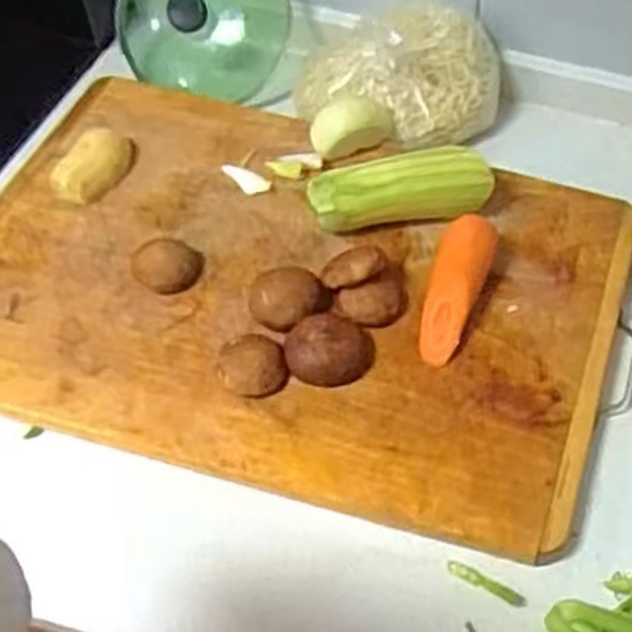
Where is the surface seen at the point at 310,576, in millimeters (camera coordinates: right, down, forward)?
(-2, 189, 644)

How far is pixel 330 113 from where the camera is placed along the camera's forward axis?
85.5 centimetres

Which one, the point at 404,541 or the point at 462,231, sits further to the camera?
the point at 462,231

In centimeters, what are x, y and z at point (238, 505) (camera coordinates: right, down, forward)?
(-5.4, 14.1, 67.1)

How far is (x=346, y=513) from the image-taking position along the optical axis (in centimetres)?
64.7

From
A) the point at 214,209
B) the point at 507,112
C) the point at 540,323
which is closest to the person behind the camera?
the point at 540,323

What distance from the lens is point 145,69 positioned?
1.065 m

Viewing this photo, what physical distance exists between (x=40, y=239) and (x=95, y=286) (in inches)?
3.31

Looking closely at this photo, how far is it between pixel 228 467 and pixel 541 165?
49.5cm

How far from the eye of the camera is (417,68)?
886mm

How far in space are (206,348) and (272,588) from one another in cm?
19.9

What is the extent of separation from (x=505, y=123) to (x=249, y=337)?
412 mm

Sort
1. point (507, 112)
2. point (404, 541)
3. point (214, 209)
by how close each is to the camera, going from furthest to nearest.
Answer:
point (507, 112) > point (214, 209) > point (404, 541)

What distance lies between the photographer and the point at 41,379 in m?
0.740

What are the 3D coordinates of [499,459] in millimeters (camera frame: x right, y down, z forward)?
(138, 108, 645)

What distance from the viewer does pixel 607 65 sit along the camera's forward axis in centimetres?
91.3

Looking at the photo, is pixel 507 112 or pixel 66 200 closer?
pixel 66 200

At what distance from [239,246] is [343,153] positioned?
0.141m

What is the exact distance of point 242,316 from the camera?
2.425 feet

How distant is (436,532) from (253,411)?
170 millimetres

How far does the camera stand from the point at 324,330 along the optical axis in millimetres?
704

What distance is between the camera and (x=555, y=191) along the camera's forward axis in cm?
81.3

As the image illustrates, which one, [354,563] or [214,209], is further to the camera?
[214,209]
